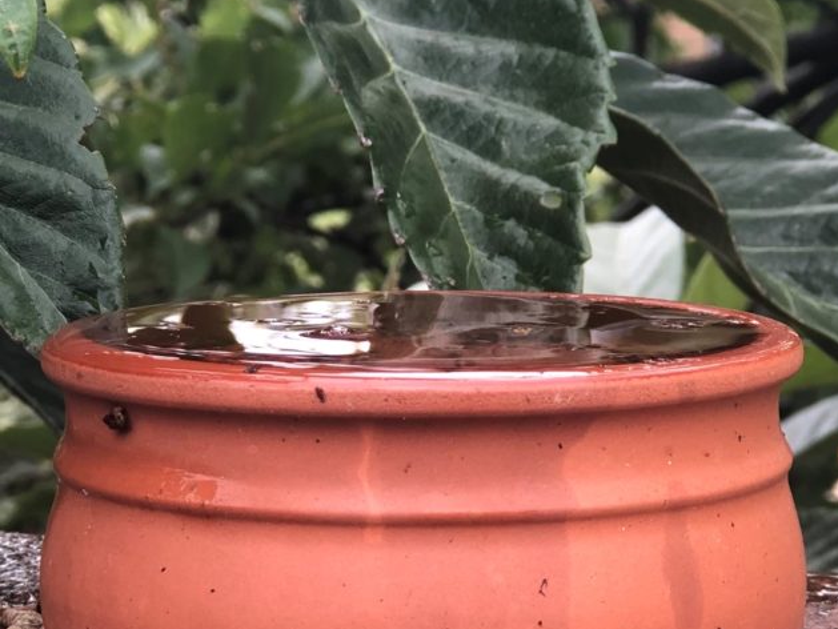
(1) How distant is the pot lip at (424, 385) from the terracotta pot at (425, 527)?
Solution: 2.5 centimetres
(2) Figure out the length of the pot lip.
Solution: 12.7 centimetres
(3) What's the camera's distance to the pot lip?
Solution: 43.0 centimetres
